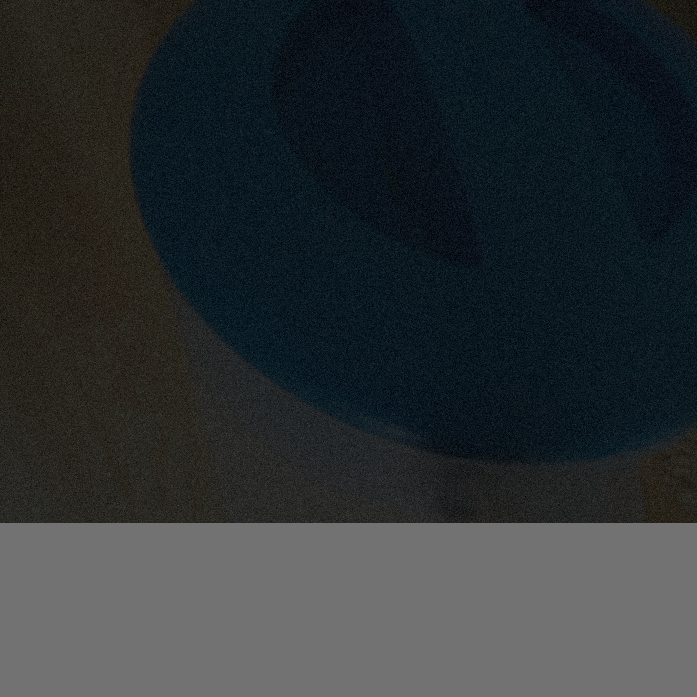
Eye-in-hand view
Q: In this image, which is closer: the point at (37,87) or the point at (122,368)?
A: the point at (37,87)
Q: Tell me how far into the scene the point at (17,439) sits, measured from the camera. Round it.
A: 38 cm
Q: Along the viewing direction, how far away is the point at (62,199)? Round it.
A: 35 cm
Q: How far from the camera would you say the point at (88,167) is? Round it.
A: 35 cm
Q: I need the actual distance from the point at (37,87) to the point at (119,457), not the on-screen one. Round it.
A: 22 cm
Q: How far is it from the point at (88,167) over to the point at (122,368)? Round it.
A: 12 cm
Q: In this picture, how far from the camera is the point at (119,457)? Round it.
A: 40 cm
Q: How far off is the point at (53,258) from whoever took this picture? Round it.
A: 36 cm
